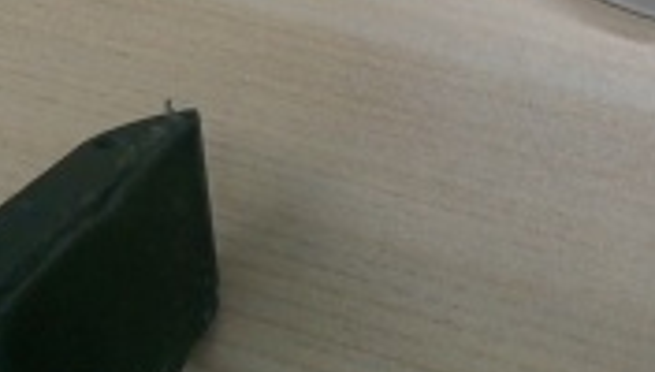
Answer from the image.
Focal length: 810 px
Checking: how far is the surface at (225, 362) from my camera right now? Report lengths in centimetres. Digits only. 10.1
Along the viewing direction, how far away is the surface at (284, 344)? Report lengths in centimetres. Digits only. 10.0
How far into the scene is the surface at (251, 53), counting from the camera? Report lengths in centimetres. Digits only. 11.7
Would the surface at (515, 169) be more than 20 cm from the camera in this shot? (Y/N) N.
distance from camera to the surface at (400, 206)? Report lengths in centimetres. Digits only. 10.4
